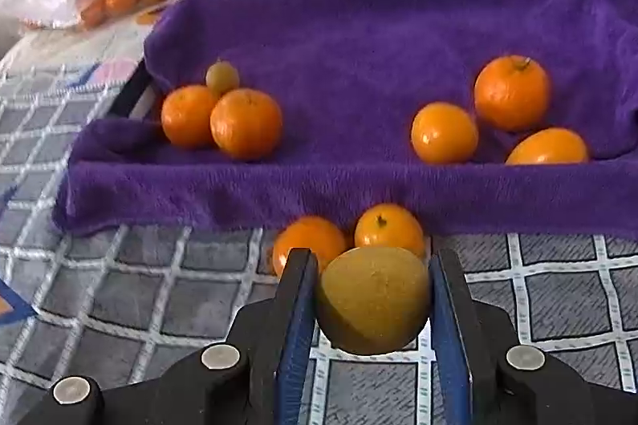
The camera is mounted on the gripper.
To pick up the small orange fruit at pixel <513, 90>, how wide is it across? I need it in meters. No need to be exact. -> 0.04 m
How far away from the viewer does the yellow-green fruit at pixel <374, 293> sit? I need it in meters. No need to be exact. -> 0.10 m
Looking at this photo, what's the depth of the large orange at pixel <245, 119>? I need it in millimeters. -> 262 mm
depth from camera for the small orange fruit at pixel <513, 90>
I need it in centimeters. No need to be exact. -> 25 cm
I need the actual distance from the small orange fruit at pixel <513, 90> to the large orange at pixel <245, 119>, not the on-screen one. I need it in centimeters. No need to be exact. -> 14 cm
